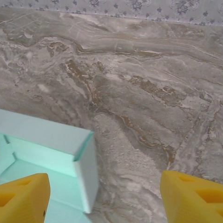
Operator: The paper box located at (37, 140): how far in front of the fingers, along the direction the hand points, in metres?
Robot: I'd say 0.086 metres.
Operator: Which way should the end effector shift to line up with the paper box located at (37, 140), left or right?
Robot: I'm going with left.
